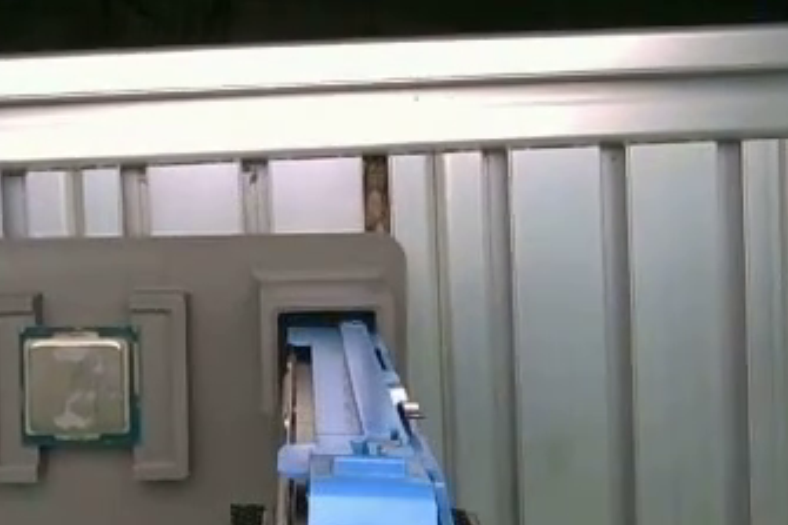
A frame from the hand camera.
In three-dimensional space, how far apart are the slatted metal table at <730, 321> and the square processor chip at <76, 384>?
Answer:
0.216 meters
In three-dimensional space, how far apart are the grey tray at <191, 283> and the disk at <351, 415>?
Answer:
0.132 meters
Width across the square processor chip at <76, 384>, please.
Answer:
0.036 meters
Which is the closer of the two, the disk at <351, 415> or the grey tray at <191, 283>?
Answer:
The disk
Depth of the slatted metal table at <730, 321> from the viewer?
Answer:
0.312 meters
